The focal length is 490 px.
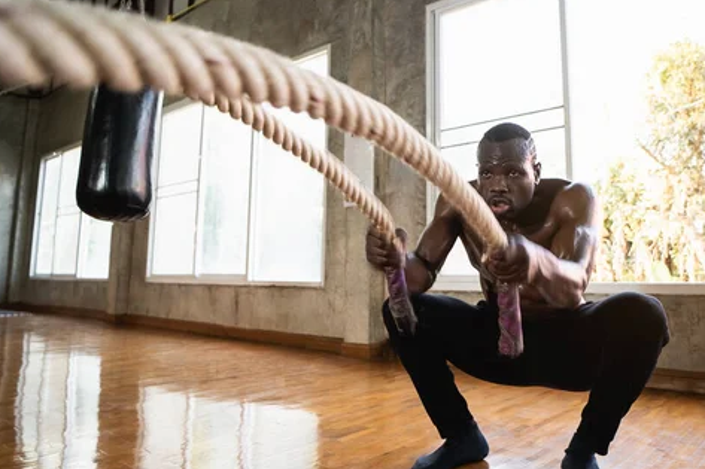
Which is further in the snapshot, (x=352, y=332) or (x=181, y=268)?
(x=181, y=268)

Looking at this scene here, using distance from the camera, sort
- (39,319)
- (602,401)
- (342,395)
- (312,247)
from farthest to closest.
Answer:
(39,319), (312,247), (342,395), (602,401)

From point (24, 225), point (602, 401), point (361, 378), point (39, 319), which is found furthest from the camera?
point (24, 225)

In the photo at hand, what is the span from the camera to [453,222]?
1666 millimetres

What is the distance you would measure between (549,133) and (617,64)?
0.63 meters

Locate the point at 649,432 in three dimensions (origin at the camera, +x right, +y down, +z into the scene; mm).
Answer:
(1256, 840, 2006)

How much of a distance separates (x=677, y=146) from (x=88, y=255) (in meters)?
8.77

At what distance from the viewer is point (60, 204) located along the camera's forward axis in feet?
32.4

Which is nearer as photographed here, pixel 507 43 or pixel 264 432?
pixel 264 432

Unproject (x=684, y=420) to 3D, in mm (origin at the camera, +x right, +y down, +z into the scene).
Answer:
(1549, 869, 2195)

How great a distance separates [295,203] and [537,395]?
3142 millimetres

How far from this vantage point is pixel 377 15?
14.4ft

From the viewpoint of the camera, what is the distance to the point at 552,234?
1464 mm

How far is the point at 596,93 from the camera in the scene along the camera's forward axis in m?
3.36

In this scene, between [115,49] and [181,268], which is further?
[181,268]

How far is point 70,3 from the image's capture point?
0.39 m

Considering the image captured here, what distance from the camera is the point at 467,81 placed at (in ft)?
13.2

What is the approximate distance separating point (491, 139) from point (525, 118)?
2.44 metres

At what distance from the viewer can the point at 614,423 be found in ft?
4.38

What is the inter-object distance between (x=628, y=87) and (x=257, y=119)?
3216mm

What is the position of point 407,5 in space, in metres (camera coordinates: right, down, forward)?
(0.50, -2.04, 4.36)

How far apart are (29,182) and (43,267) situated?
1.95m

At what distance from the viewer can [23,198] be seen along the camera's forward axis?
10750mm
